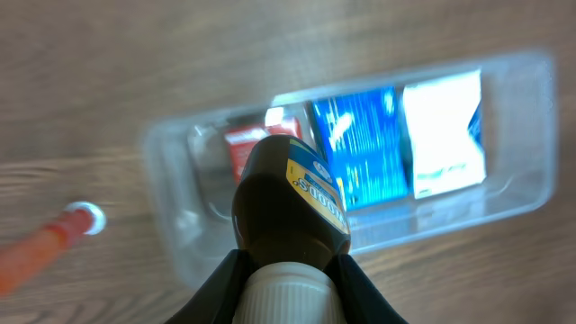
how far away is the dark brown bottle near [288, 194] from pixel [85, 75]
I need it in mm. Reply in plain English. Best guess: 282 mm.
Need to know if the dark brown bottle near [288, 194] is further from the camera than pixel [455, 256]. (yes/no) no
Is pixel [250, 185] or is pixel [115, 271] the farther one from the camera? Reply in plain English. My answer is pixel [115, 271].
Estimate the distance from the camera to pixel [492, 151]. I need it in mm. Reply in plain English. Estimated at 348 mm.
camera to pixel [382, 195] distance pls
I need it in mm. Reply in plain English. I'd say 299 mm.
Pixel [214, 247] is less than 600 mm from camera, true? (yes/no) yes
How far does pixel [85, 75] lie from the point of view of this shot, in mm? Reply in plain English. Pixel [85, 75] sits about 281 mm away.
